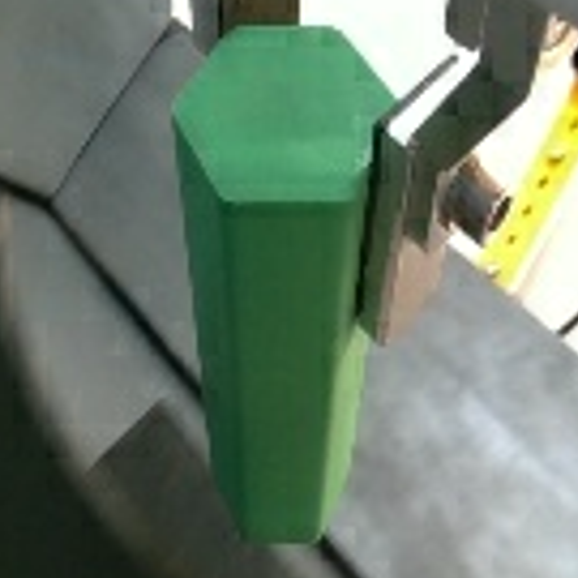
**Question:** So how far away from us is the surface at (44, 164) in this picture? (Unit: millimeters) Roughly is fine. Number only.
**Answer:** 491

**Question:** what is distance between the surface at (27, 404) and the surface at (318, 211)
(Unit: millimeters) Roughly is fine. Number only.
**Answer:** 80

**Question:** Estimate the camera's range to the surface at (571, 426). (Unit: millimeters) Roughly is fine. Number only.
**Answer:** 397

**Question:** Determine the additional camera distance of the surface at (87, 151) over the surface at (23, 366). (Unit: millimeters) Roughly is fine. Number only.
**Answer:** 369

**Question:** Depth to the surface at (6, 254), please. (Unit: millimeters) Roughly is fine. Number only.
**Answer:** 169

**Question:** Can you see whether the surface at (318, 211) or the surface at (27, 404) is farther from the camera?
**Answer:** surface at (27, 404)

